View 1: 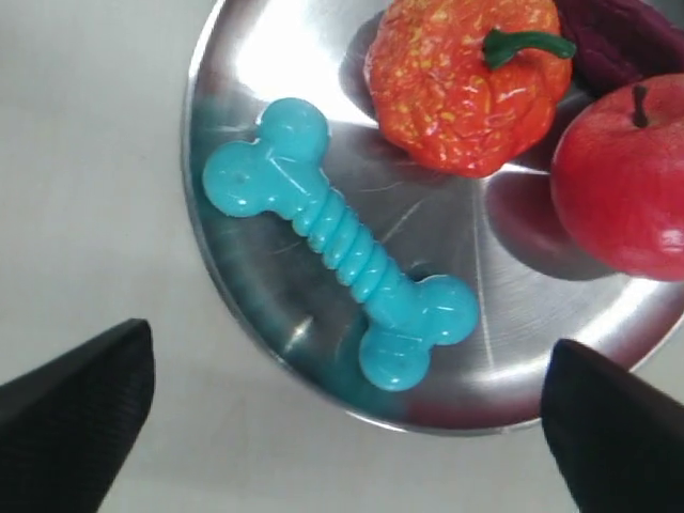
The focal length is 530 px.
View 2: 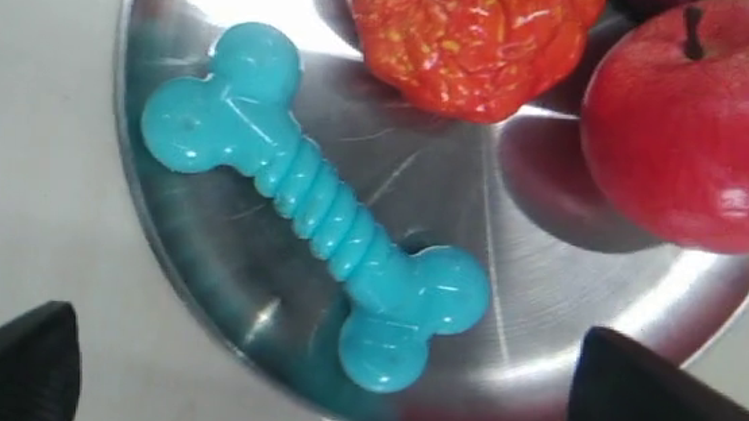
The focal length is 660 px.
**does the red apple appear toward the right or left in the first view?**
right

